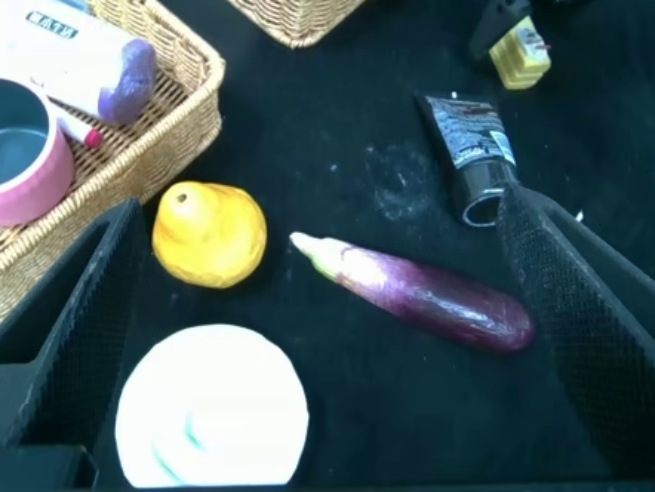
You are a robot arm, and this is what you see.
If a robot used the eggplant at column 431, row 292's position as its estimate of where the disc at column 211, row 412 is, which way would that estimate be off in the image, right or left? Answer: right
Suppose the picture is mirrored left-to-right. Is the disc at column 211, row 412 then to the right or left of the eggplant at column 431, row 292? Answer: right
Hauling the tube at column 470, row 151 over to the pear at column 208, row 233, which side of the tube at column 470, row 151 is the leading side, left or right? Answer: left
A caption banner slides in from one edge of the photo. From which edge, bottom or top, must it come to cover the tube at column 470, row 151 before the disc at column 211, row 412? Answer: top
